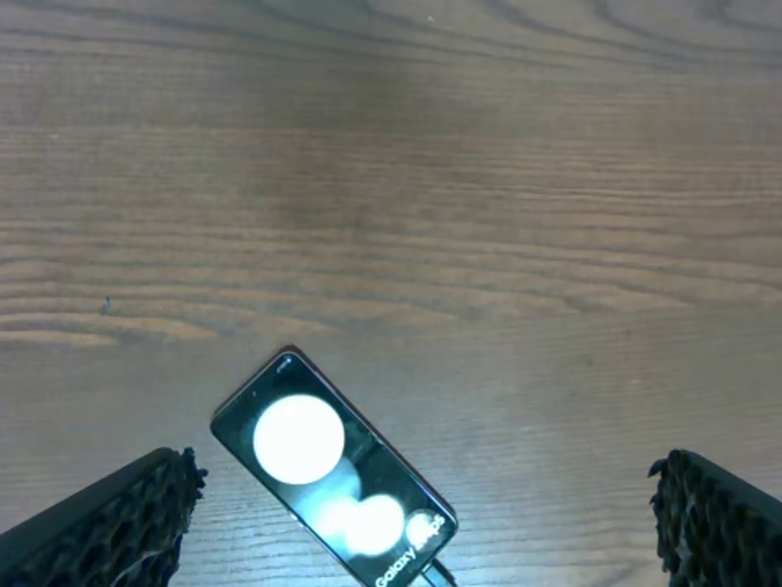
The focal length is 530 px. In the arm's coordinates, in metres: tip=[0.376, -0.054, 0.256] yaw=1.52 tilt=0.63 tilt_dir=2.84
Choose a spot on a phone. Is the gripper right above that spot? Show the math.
Phone: pixel (287, 424)
Where the gripper would land: (351, 404)
Error right in the picture ≈ -0.039 m
Error up in the picture ≈ -0.013 m
Picture right, in the arm's axes = (cos(yaw), sin(yaw)) = (cos(1.52), sin(1.52)) = (0.051, 0.999)
Picture up, in the arm's axes = (-sin(yaw), cos(yaw)) = (-0.999, 0.051)
Move = error right · picture right + error up · picture up = -0.039 · (0.051, 0.999) + (-0.013) · (-0.999, 0.051) = (0.011, -0.040) m
Target = tip + move = (0.376, -0.054) + (0.011, -0.040) = (0.387, -0.094) m
Length of the move = √(0.011² + (-0.040)²) = 0.041 m
Lined up (within 0.02 m)? 0.041 ≥ 0.02, so no
